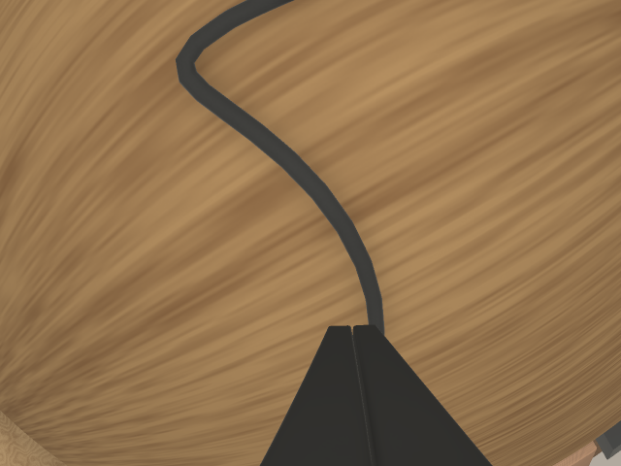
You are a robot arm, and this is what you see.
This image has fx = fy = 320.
[request] how far away is the spot at pixel (121, 243) from the camera in this shot
Answer in a sentence.
[reply] By my estimate, the spot at pixel (121, 243) is 11.5 centimetres from the camera.
[request] Which is farther from the spot the photo was taken from, the spot at pixel (474, 322) or the spot at pixel (589, 89)? Answer in a sentence.
[reply] Between the spot at pixel (474, 322) and the spot at pixel (589, 89), the one lying at greater depth is the spot at pixel (474, 322).
[request] what depth is the spot at pixel (484, 116) at
Answer in a sentence.
[reply] The spot at pixel (484, 116) is at a depth of 9.4 centimetres.
[request] Give me the range from the camera to the spot at pixel (403, 187). Answer in a sentence.
[reply] The distance from the camera to the spot at pixel (403, 187) is 10.5 centimetres.
[request] The spot at pixel (451, 173) is how far from the camera? Answer in a sentence.
[reply] The estimated depth of the spot at pixel (451, 173) from the camera is 10.3 centimetres.
[request] Give me the range from the camera to the spot at pixel (10, 109). Answer in a sentence.
[reply] Looking through the camera, the spot at pixel (10, 109) is about 9.0 centimetres away.
[request] What's the distance between the spot at pixel (451, 173) and the spot at pixel (403, 187)? Answer in a sentence.
[reply] Measured point to point, the spot at pixel (451, 173) and the spot at pixel (403, 187) are 1.8 centimetres apart.
